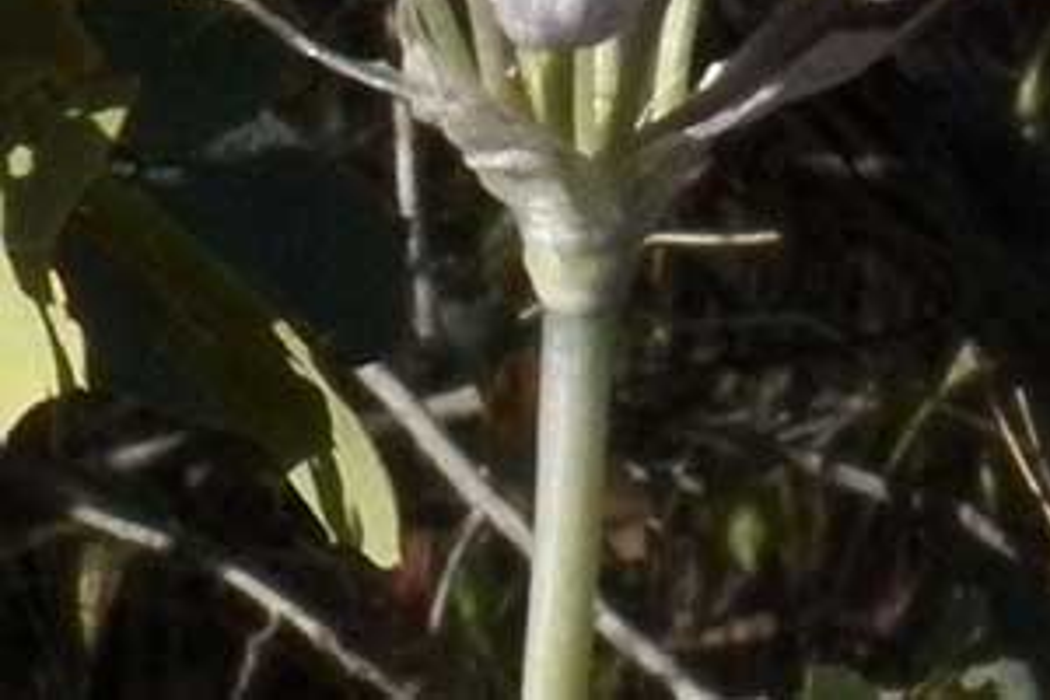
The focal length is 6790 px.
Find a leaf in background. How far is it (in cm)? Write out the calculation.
Pixel: (222, 358)
Edge pixels: (75, 218), (397, 533)
Span in the image = √((397 − 75)² + (533 − 218)²) = 450 px
True span ≈ 1.6 cm
Depth = focal length × true span ÷ span in the image = 6790 × 1.6 ÷ 450 = 24.1 cm
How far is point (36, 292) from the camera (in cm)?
22.9
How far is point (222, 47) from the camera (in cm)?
24.5
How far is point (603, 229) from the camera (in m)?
0.208
